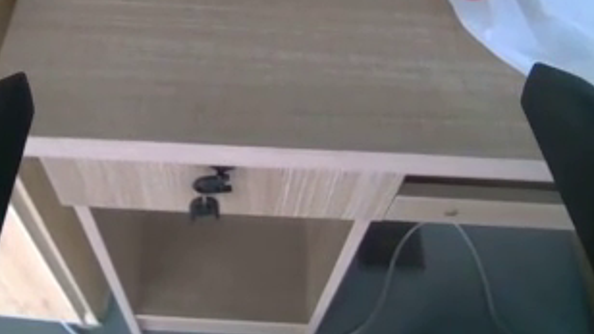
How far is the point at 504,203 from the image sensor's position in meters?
0.56

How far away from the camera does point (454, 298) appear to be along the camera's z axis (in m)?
1.16

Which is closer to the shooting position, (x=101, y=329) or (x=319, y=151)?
(x=319, y=151)

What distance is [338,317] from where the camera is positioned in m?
1.12

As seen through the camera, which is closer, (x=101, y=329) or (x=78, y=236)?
(x=78, y=236)

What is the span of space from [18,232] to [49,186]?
6.0cm

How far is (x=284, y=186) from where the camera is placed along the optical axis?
0.52m

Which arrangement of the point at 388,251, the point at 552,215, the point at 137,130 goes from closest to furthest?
1. the point at 137,130
2. the point at 552,215
3. the point at 388,251

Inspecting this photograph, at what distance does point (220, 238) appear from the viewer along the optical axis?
1.04 m

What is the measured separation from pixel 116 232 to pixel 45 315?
0.33 metres

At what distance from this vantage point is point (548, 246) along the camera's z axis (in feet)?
4.07

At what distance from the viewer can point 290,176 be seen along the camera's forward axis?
0.51 m

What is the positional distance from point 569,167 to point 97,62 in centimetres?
39.9

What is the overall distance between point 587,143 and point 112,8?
437 millimetres

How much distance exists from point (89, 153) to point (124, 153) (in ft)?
0.08

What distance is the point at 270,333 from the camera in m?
1.06

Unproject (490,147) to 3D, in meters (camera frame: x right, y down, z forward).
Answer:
(0.133, -0.014, 0.465)

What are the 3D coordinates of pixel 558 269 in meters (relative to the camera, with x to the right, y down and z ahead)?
(0.457, 0.179, 1.216)

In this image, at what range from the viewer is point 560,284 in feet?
3.94

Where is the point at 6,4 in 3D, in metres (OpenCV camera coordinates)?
(-0.244, -0.135, 0.501)

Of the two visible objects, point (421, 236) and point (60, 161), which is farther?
point (421, 236)

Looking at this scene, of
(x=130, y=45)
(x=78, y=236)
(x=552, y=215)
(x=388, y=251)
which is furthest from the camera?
(x=388, y=251)

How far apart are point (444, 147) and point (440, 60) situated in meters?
0.08
